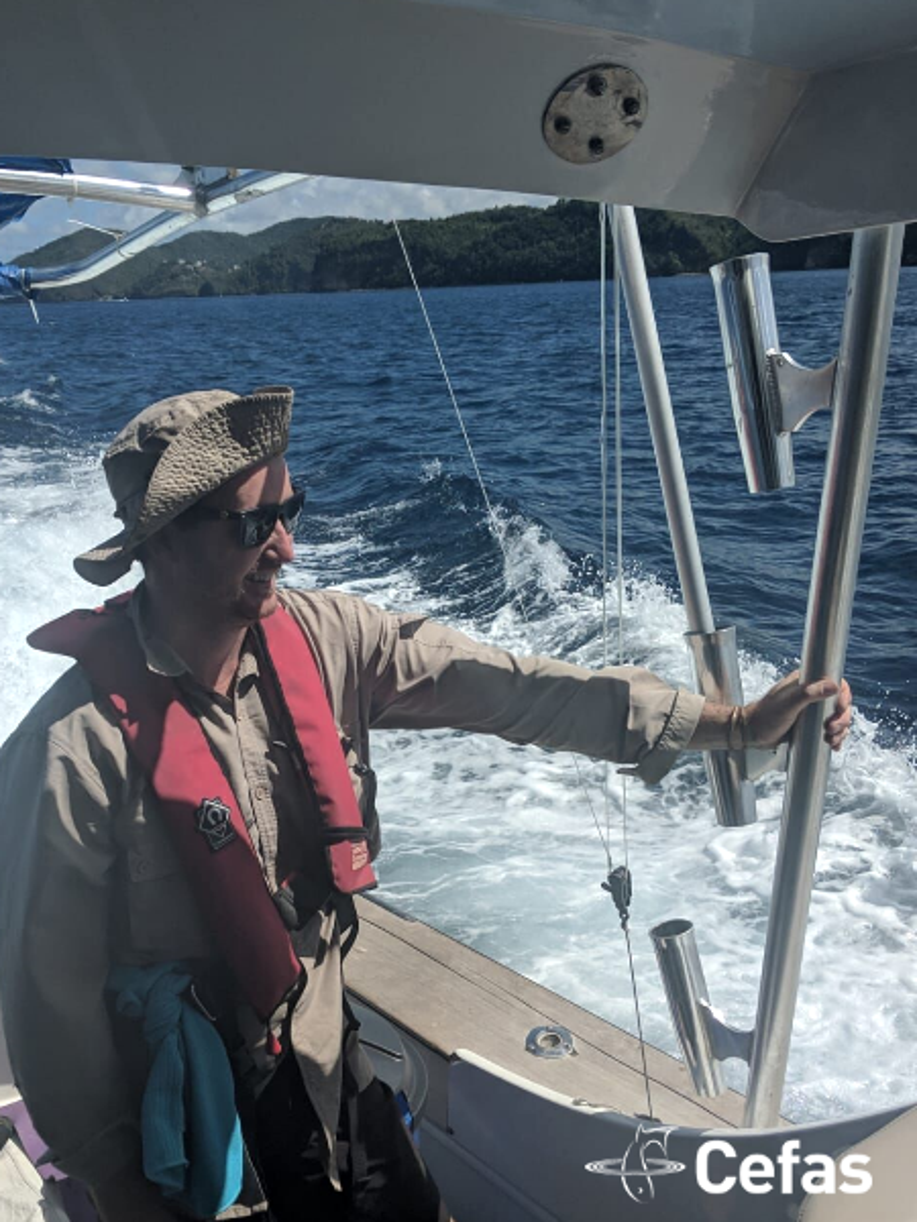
Question: How far from the camera would you say the shirt sleeve near column 522, row 695 is? Tell me briefly.
Answer: Looks like 2.39 m.

Question: Estimate the distance from the camera to the sunglasses. Tell me briefly.
Answer: The sunglasses sit about 2.14 m away.

Question: Compare the depth of the wide-brim hat and the round deck fitting near column 596, row 113. Which is farther? Tell me briefly.
Answer: The wide-brim hat.

Question: At what distance from the camera does the point at column 412, row 47 appear? Tell me briefly.
Answer: 1.62 m from the camera.

Question: For the log: distance between the wide-brim hat near column 182, row 463 and the round deck fitting near column 596, row 113? Tell me briefly.
Answer: They're about 0.67 m apart.

Question: Judging from the image, how far is the sunglasses near column 257, row 518 from the point at column 879, row 151? Tell me briefly.
Answer: Best guess: 0.86 m.

Question: Estimate depth: the point at column 488, row 74. Tell me briefly.
Answer: I'd say 1.66 m.

